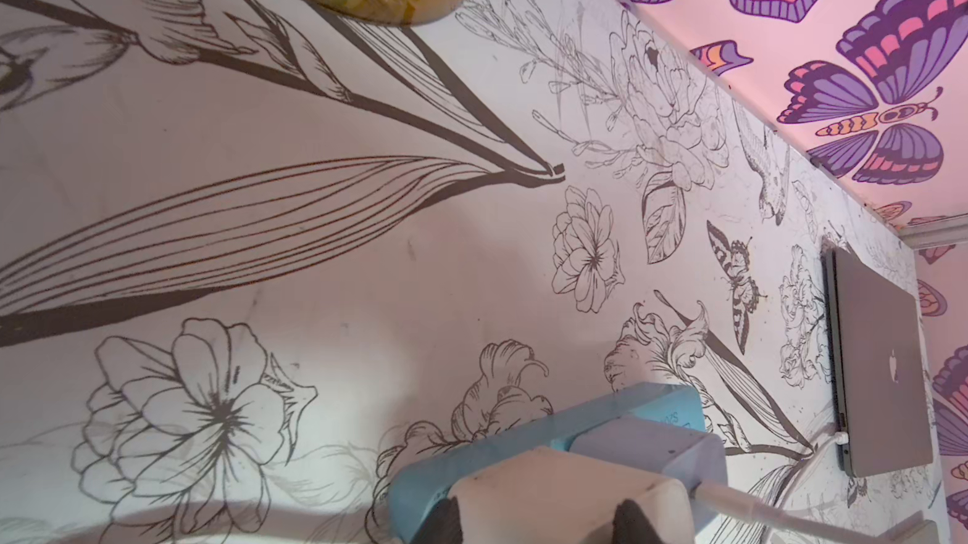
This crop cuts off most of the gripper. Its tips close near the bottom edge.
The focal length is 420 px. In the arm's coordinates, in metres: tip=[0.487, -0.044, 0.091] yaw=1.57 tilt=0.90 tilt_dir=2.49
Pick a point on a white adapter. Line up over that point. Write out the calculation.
White adapter: at (538, 502)
Where the gripper would land: (520, 516)
Offset right in the image ≈ 0.008 m
Offset up in the image ≈ 0.001 m
Image right, in the arm's axes = (cos(yaw), sin(yaw)) = (cos(1.57), sin(1.57)) = (0.001, 1.000)
Image up, in the arm's axes = (-sin(yaw), cos(yaw)) = (-1.000, 0.001)
Move = offset right × image right + offset up × image up = 0.008 × (0.001, 1.000) + 0.001 × (-1.000, 0.001) = (-0.001, 0.008) m
Target = tip + move = (0.487, -0.044) + (-0.001, 0.008) = (0.486, -0.036) m
Distance to move = √((-0.001)² + 0.008²) = 0.008 m
Already lined up (within 0.02 m)? 0.008 < 0.02, so yes
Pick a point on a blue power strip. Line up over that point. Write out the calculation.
Blue power strip: at (657, 402)
Where the gripper would land: (520, 516)
Offset right in the image ≈ 0.110 m
Offset up in the image ≈ 0.021 m
Image right, in the arm's axes = (cos(yaw), sin(yaw)) = (cos(1.57), sin(1.57)) = (0.001, 1.000)
Image up, in the arm's axes = (-sin(yaw), cos(yaw)) = (-1.000, 0.001)
Move = offset right × image right + offset up × image up = 0.110 × (0.001, 1.000) + 0.021 × (-1.000, 0.001) = (-0.021, 0.110) m
Target = tip + move = (0.487, -0.044) + (-0.021, 0.110) = (0.466, 0.066) m
Distance to move = √((-0.021)² + 0.110²) = 0.112 m
Already lined up (within 0.02 m)? 0.112 ≥ 0.02, so no
